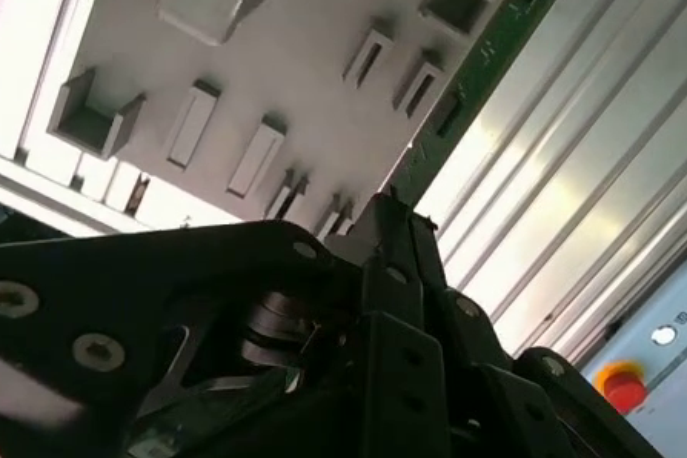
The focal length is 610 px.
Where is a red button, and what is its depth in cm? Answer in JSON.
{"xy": [626, 392], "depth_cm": 44.6}
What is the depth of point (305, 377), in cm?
11.3
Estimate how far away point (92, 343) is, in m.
0.075
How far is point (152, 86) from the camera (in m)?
0.381
